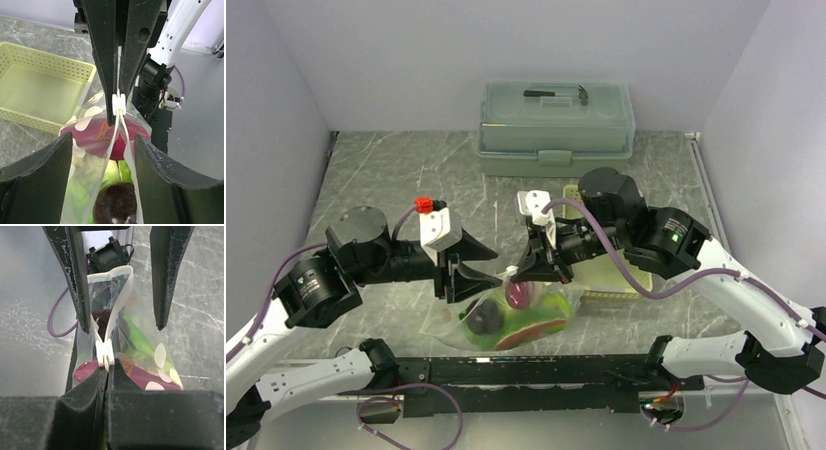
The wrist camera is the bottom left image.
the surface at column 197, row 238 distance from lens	58.4 centimeters
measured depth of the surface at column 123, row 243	61.0 centimeters
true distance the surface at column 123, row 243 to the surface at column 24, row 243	32.5 centimeters
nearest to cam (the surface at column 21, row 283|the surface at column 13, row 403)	the surface at column 13, row 403
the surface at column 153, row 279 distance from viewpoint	14.6 centimeters
